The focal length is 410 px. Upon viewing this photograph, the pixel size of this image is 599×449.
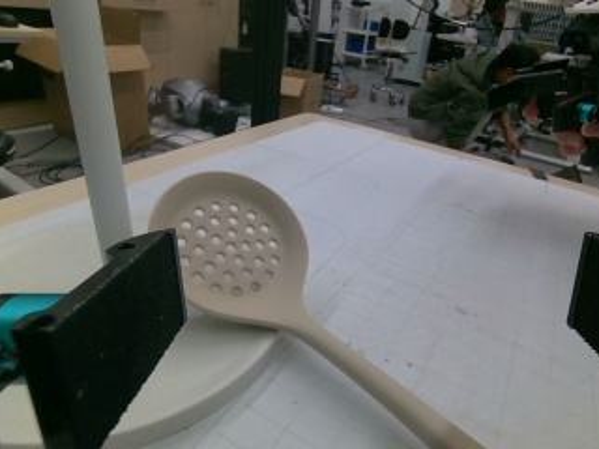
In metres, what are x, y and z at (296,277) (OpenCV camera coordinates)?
(-0.001, 0.036, 0.273)

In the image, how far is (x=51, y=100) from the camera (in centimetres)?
234.4

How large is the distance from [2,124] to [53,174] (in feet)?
1.94

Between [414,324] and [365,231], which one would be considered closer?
[414,324]

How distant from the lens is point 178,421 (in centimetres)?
19.5

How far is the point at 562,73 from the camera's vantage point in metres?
0.38

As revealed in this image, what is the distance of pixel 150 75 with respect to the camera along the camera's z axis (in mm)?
2799

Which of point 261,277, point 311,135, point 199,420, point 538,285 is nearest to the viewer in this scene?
point 199,420

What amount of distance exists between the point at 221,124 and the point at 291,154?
2.12m

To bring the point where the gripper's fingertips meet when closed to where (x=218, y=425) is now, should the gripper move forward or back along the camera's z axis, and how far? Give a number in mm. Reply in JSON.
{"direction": "forward", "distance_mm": 89}

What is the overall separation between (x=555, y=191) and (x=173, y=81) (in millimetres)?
2543

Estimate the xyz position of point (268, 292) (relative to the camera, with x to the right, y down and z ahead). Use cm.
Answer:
(-1.9, 4.4, 26.5)

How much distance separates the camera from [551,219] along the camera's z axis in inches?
18.00

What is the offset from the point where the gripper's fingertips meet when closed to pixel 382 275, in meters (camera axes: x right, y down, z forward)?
(0.049, 0.036, 0.217)

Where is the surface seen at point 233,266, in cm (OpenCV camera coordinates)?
(-4.2, 2.7, 26.5)

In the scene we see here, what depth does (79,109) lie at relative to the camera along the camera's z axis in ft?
0.67

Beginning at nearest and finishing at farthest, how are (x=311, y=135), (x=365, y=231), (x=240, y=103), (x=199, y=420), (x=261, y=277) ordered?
(x=199, y=420)
(x=261, y=277)
(x=365, y=231)
(x=311, y=135)
(x=240, y=103)

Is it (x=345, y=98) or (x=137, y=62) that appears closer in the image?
(x=137, y=62)

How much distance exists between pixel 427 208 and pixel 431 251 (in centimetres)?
9.9

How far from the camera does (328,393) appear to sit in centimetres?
22.1

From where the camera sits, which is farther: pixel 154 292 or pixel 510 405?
pixel 510 405

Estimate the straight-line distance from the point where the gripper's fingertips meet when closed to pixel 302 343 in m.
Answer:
0.16

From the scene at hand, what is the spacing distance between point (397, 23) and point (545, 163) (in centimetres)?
186.6

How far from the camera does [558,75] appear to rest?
0.39 metres

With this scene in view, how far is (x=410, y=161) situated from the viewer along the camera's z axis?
2.008 feet

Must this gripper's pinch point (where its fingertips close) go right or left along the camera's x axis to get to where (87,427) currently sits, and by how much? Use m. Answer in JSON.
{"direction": "left", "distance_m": 0.051}

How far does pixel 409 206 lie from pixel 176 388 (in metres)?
0.33
